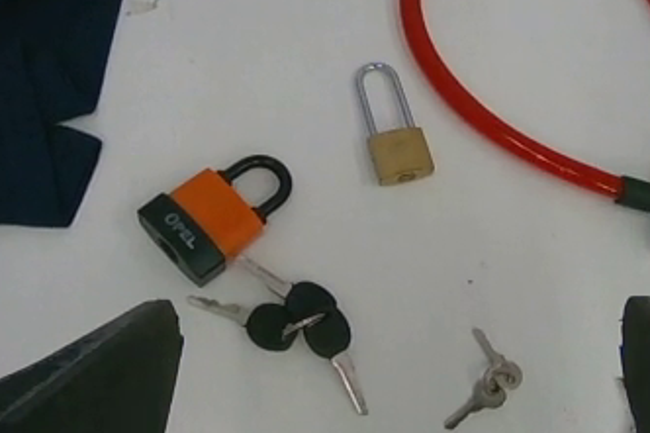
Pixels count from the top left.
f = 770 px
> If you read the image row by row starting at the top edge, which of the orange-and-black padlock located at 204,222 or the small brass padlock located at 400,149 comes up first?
The small brass padlock
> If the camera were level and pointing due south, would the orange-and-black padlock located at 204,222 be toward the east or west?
East
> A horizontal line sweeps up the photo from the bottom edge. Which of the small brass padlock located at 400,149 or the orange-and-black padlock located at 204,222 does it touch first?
The orange-and-black padlock
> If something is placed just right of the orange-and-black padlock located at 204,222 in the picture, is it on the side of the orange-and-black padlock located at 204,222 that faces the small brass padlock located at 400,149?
Yes
